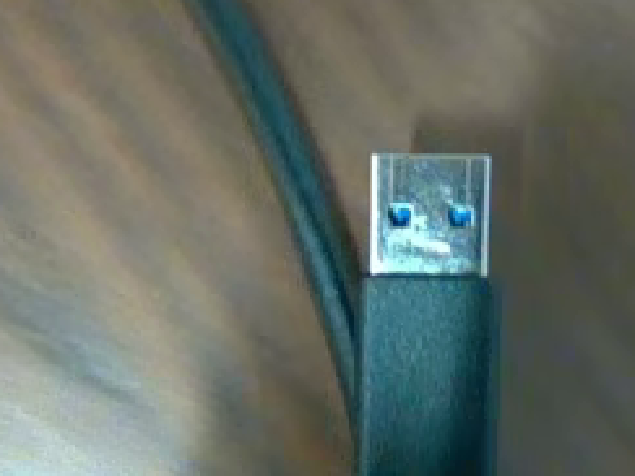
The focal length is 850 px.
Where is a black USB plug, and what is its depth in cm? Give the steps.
Position in the image: (428, 331)
Endpoints: (357, 345), (495, 345)
Size in pixels = 495 - 357 = 138 px
Actual size ≈ 1.4 cm
Depth = focal length × actual size / size in pixels = 850 × 1.4 / 138 = 8.6 cm
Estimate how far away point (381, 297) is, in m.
0.089
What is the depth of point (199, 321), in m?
0.099
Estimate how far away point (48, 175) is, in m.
0.097
